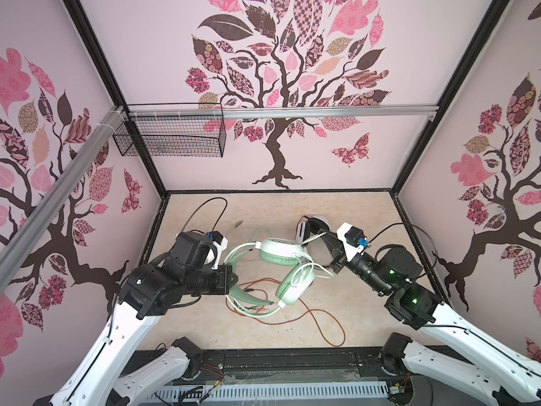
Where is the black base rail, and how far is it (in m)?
(217, 365), 0.752 m
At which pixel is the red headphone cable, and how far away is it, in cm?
(310, 312), 86.2 cm
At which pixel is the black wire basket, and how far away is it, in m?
(173, 130), 0.962 m
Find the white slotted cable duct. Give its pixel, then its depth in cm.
(267, 391), 71.8 cm
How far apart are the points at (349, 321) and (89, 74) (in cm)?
117.0
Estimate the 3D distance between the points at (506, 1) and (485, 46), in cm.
10.7
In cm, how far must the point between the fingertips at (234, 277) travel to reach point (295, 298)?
19.7
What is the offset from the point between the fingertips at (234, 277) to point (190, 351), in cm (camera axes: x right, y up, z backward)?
-11.8, -19.4, 0.3
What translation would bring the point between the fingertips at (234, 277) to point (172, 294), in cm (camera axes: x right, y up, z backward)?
-7.5, 3.1, 22.9
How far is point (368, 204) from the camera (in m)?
1.19
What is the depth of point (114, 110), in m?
0.86
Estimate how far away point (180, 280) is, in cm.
45.2
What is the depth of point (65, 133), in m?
0.68
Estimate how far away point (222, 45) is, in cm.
78.0
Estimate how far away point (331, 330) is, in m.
0.83
